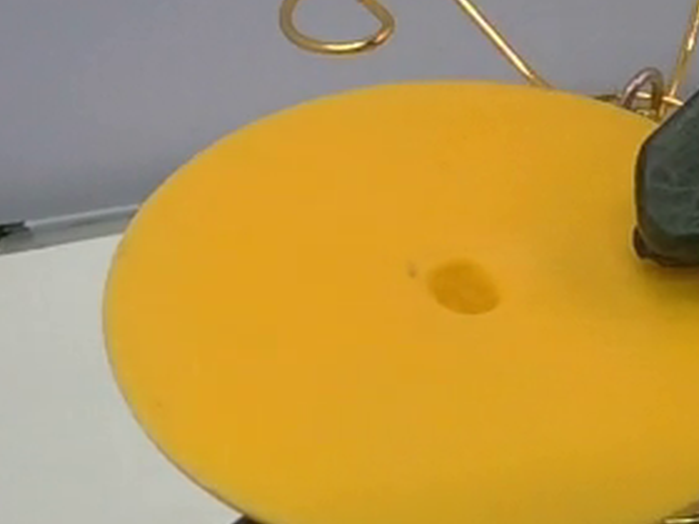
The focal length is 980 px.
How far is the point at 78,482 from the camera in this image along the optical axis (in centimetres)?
63.2

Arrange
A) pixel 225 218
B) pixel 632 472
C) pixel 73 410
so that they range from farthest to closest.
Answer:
1. pixel 73 410
2. pixel 225 218
3. pixel 632 472

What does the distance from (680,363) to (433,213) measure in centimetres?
3.4

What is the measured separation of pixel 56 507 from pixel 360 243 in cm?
56.2

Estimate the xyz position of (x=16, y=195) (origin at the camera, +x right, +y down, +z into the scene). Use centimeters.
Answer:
(-25.4, -5.1, 80.9)

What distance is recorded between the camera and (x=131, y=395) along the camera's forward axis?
98mm

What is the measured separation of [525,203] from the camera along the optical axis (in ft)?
0.37

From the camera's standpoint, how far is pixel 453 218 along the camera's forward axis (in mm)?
113

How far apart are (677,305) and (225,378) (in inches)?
1.85

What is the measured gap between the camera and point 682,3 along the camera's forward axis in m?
0.72

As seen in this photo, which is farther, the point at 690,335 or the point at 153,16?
the point at 153,16

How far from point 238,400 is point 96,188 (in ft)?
2.42

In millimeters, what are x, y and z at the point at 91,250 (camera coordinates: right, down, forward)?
(-192, -8, 782)

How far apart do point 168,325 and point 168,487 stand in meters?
0.54

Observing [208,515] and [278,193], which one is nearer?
[278,193]

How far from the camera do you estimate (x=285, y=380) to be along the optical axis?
0.318 feet

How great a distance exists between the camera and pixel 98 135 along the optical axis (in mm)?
772

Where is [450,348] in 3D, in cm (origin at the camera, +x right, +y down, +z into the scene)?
(1.0, 0.9, 9.8)

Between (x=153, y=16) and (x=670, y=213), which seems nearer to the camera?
(x=670, y=213)

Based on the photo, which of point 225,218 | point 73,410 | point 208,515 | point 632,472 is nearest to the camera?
point 632,472

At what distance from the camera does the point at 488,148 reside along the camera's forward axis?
0.399 feet

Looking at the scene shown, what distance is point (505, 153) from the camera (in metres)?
0.12

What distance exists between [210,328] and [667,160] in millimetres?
51
